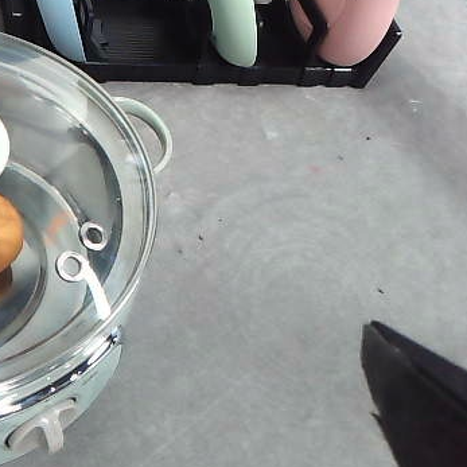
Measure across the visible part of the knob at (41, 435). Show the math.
True size ≈ 3.7 cm
Endpoints: (17, 451), (78, 412)
Size in pixels = √((78 − 17)² + (451 − 412)²) = 72 px
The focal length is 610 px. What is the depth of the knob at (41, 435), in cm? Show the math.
Depth = focal length × true size ÷ size in pixels = 610 × 3.7 ÷ 72 = 31.3 cm
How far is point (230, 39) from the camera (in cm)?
57.9
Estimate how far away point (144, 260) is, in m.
0.34
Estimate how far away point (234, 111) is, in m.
0.64
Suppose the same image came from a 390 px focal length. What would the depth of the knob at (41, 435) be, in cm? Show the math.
Depth = focal length × true size ÷ size in pixels = 390 × 3.7 ÷ 72 = 20.0 cm
